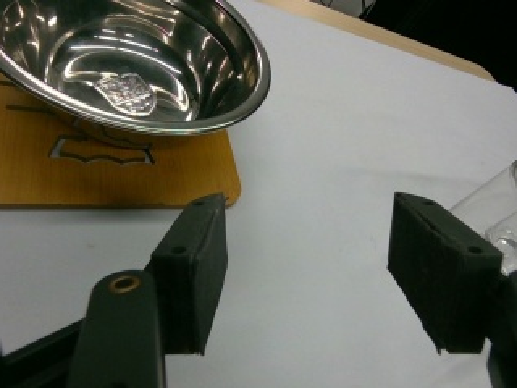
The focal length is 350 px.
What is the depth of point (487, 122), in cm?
44.9
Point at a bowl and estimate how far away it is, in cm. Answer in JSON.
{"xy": [149, 70], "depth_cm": 21.4}
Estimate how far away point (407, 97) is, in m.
0.378
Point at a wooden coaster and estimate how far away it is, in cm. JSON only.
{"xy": [18, 160], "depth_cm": 15.3}
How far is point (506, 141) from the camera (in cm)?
44.6
